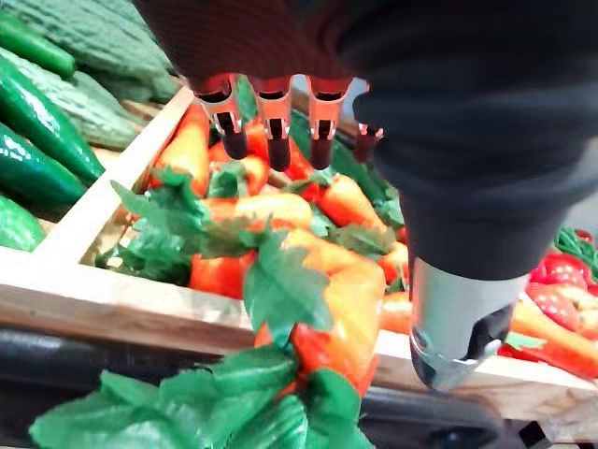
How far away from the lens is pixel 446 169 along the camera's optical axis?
5.8cm

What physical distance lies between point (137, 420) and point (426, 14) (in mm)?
86

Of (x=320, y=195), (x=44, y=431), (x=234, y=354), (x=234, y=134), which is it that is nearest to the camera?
(x=44, y=431)

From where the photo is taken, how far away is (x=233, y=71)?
0.08 m

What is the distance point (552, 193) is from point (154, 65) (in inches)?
13.05

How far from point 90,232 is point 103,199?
25 millimetres

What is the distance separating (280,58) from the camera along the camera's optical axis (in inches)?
2.88

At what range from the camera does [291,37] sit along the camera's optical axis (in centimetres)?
6.6

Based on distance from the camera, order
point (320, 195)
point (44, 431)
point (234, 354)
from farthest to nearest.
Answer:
1. point (320, 195)
2. point (234, 354)
3. point (44, 431)

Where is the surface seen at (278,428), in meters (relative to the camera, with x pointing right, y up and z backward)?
(-0.006, -0.044, -0.063)

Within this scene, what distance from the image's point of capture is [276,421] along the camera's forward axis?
0.207 feet

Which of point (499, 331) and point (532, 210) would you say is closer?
point (532, 210)

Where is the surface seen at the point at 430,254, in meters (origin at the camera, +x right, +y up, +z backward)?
(0.032, -0.006, -0.071)

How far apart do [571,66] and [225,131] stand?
125 millimetres

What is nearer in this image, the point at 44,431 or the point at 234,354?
the point at 44,431

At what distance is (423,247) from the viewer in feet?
0.24

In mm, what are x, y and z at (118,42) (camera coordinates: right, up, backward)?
(-171, 172, -254)

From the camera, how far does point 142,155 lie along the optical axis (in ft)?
0.67

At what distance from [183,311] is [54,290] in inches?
2.01

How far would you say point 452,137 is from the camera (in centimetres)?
5.3

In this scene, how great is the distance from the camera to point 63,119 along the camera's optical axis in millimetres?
202

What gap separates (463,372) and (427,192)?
2.60 inches

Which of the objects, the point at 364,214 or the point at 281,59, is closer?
the point at 281,59
